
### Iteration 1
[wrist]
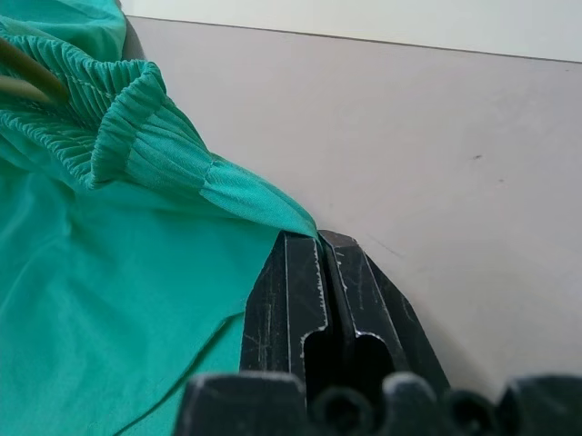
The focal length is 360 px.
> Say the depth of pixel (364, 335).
Around 5.8 cm.
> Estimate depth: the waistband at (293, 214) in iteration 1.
Approximately 8.4 cm.

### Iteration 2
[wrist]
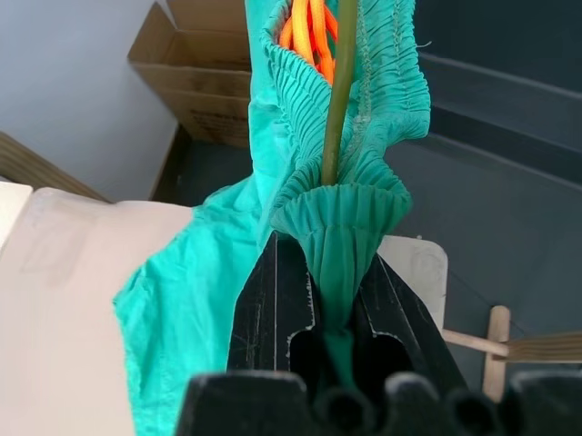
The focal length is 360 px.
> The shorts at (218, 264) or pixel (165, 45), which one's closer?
The nearer one is the shorts at (218, 264).
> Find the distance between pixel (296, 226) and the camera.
It's roughly 7.1 cm from the lens.
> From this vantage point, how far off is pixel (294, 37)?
Roughly 13.1 cm.
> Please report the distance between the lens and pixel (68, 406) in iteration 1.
Pixel (68, 406) in iteration 1 sits about 13.1 cm away.
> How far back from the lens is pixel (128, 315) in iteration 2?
I'd say 30.1 cm.
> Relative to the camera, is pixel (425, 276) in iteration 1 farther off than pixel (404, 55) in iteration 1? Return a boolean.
False
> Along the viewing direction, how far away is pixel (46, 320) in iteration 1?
About 15.1 cm.
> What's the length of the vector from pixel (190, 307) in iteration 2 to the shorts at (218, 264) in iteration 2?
Looks like 4.1 cm.
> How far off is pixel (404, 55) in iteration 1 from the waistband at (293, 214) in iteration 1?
The distance is about 18.3 cm.
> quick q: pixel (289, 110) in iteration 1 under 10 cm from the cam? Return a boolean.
False
